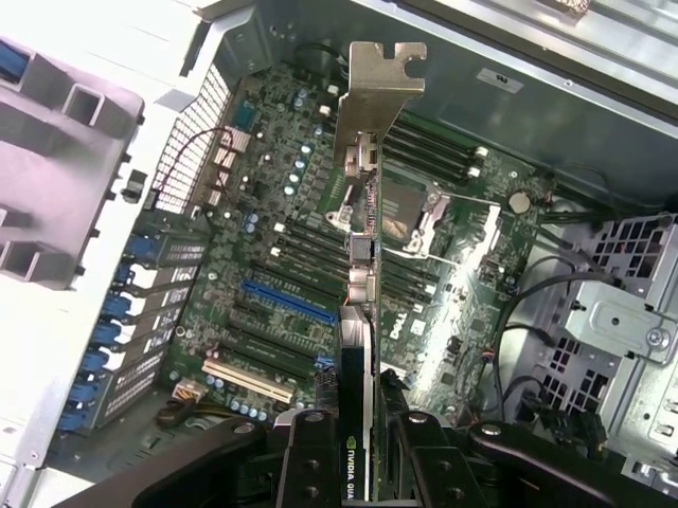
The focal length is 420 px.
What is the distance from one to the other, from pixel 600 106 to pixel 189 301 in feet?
1.17

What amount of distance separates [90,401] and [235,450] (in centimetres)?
24.3

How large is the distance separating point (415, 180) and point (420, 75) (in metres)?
0.10

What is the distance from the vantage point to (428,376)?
39.5 centimetres

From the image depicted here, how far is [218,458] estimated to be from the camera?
9.0 cm

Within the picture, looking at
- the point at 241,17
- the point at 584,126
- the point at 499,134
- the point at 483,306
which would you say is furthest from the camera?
the point at 483,306

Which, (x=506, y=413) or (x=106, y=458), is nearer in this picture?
(x=106, y=458)

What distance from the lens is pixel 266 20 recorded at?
283 millimetres

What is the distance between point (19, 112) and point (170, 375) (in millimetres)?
262

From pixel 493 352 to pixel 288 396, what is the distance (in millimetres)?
193

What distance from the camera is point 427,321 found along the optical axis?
0.39 meters

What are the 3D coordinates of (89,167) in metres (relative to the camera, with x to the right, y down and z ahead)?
(-0.241, -0.089, 0.401)

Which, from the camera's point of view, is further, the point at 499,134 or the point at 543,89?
the point at 499,134

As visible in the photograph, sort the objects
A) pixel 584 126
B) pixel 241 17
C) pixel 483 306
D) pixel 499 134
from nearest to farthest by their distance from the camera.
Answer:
pixel 241 17 → pixel 584 126 → pixel 499 134 → pixel 483 306

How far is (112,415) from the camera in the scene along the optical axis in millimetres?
310

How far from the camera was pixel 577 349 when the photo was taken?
0.37 m

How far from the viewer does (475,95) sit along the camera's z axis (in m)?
0.32

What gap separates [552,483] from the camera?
0.09 m

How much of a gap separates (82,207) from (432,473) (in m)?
0.43

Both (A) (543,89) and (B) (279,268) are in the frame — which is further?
(B) (279,268)

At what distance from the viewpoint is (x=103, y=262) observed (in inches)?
9.41

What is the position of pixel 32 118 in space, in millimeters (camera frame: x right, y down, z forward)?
(-271, -125, 365)

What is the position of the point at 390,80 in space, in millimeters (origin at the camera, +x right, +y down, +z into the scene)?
(16, -53, 124)
